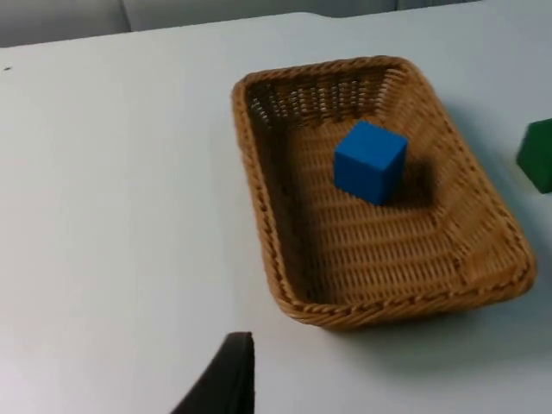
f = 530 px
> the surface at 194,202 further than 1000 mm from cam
No.
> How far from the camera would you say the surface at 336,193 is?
524 mm.
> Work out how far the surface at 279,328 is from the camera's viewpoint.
440 mm.
